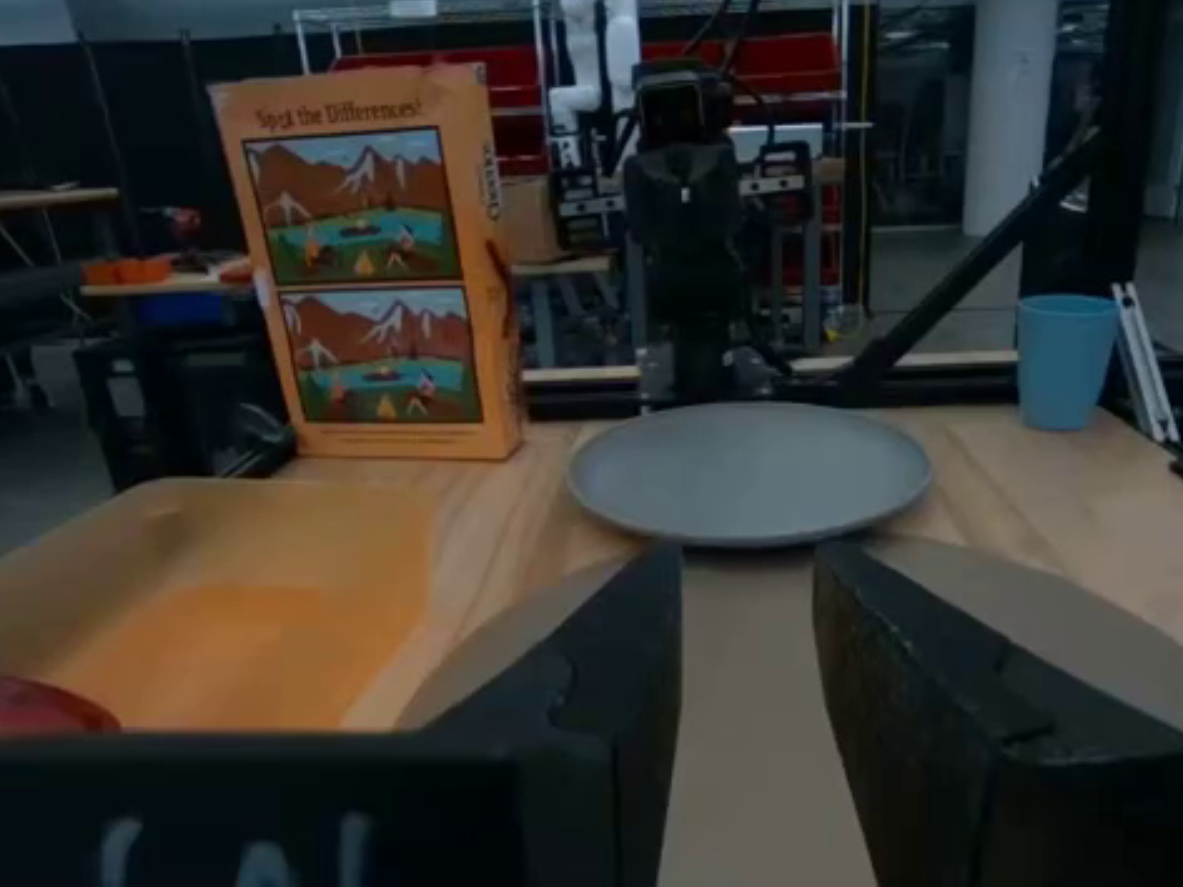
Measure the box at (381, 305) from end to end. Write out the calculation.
Real size ≈ 29.5 cm
Opposite edges: (346, 73), (404, 457)
Size in pixels = √((404 - 346)² + (457 - 73)²) = 388 px
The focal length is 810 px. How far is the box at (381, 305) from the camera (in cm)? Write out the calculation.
Depth = focal length × real size / size in pixels = 810 × 29.5 / 388 = 61.6 cm
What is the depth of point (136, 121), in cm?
393.9
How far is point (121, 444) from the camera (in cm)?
288.4
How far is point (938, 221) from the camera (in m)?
5.09
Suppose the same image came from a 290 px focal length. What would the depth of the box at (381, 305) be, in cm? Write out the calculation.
Depth = focal length × real size / size in pixels = 290 × 29.5 / 388 = 22.0 cm
